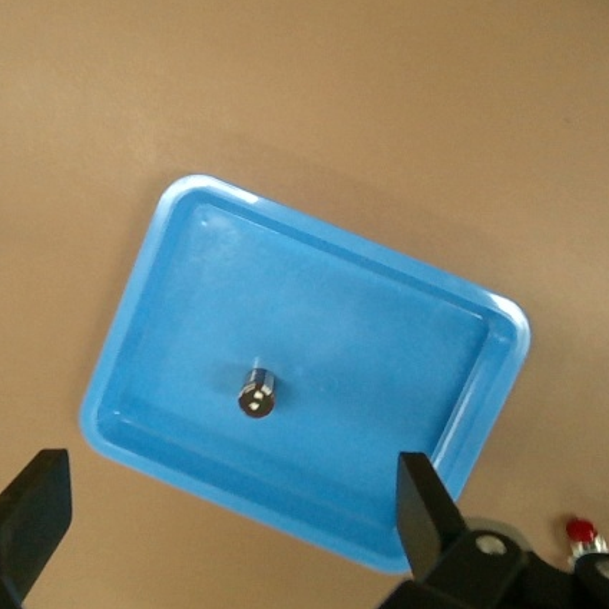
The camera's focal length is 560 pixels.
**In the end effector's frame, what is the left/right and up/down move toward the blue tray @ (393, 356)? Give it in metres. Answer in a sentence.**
It's 0.122 m to the right and 0.041 m down in the gripper's frame.

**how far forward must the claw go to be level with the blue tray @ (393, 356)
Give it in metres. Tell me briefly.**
Around 0.330 m forward.

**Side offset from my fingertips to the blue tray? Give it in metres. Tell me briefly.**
It comes to 0.122 m to the right.

